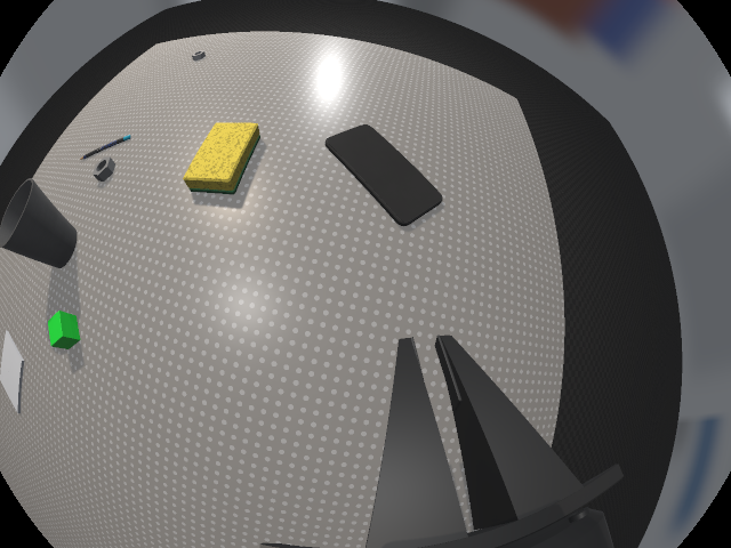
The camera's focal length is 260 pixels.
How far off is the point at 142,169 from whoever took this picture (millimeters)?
roughly 230 millimeters
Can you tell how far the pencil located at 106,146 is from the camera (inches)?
roughly 8.8 inches
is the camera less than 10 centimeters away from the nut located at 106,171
no
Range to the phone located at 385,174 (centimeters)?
roughly 27.0 centimeters
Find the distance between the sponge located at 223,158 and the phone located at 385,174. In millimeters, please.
roughly 178 millimeters
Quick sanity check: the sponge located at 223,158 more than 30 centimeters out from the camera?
no
